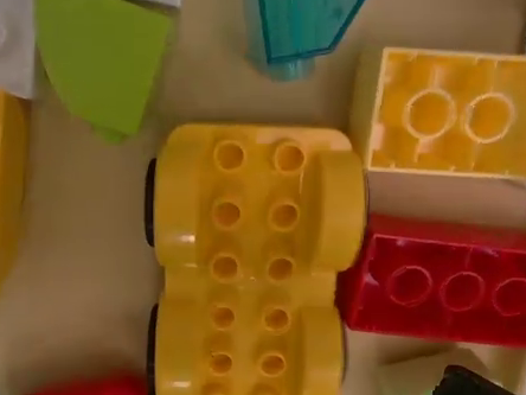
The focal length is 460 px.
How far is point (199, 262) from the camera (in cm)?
13.6
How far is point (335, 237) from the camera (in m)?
0.126
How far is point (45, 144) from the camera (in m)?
0.149
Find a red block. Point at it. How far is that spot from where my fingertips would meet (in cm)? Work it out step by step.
Where the fingertips would meet: at (210, 391), depth ≈ 9.5 cm
Red block: at (459, 292), depth ≈ 14.0 cm
Forward = object depth − fingertip depth = 14.0 − 9.5 = 4.5 cm
Right of the fingertips ≈ 7.6 cm
Down from the fingertips ≈ -1.4 cm
Straight-line distance = √(forward² + right² + down²) = √(4.5² + 7.6² + (-1.4)²) = 8.9 cm
